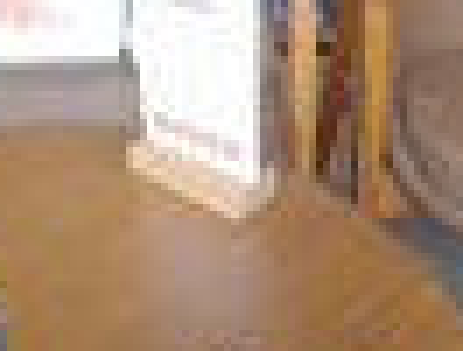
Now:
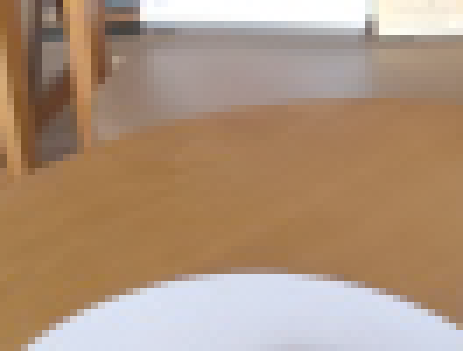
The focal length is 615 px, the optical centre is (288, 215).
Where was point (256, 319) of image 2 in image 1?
out of view
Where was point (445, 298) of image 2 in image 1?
out of view
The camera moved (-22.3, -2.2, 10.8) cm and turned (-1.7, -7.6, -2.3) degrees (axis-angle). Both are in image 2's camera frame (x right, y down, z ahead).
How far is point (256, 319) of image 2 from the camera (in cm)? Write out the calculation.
In image 1: out of view, so can't triangulate
Depth ≈ 26.7 cm
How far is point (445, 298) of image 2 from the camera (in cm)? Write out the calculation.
In image 1: out of view, so can't triangulate
Depth ≈ 27.8 cm
